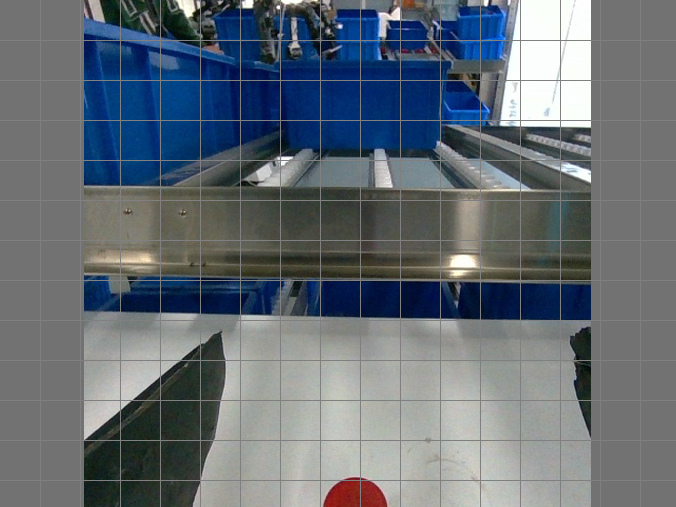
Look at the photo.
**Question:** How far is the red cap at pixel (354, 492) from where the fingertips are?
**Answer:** 165 mm

